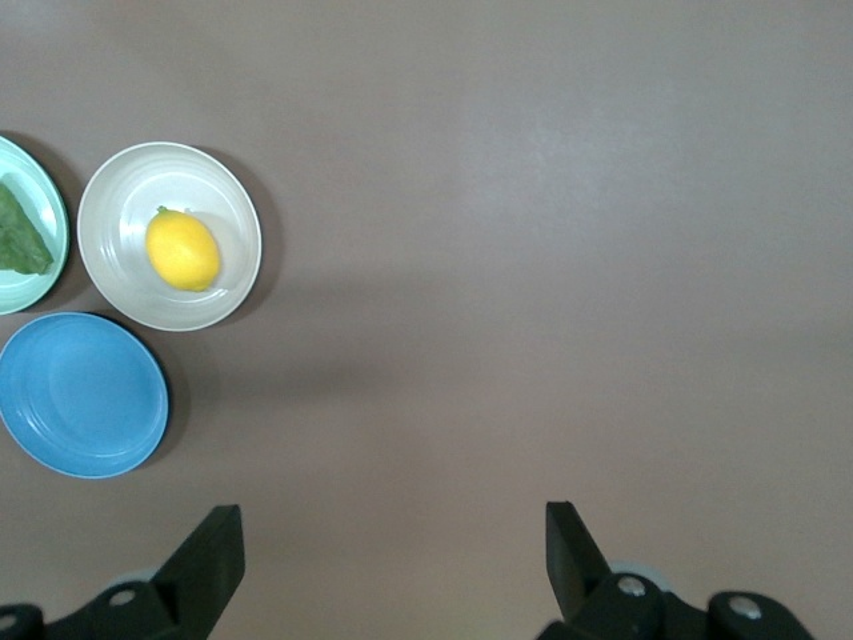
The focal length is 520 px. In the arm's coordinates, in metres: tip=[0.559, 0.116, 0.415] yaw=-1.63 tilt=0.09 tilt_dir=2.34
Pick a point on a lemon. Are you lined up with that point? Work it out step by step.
Lemon: at (181, 251)
Where the gripper would land: (439, 307)
Offset right in the picture ≈ -0.251 m
Offset up in the picture ≈ 0.066 m
Picture right, in the arm's axes = (cos(yaw), sin(yaw)) = (cos(-1.63), sin(-1.63)) = (-0.059, -0.998)
Picture up, in the arm's axes = (-sin(yaw), cos(yaw)) = (0.998, -0.059)
Move = offset right · picture right + offset up · picture up = -0.251 · (-0.059, -0.998) + 0.066 · (0.998, -0.059) = (0.081, 0.247) m
Target = tip + move = (0.559, 0.116) + (0.081, 0.247) = (0.640, 0.363) m
Distance to move = √(0.081² + 0.247²) = 0.260 m
Lined up (within 0.02 m)? 0.260 ≥ 0.02, so no
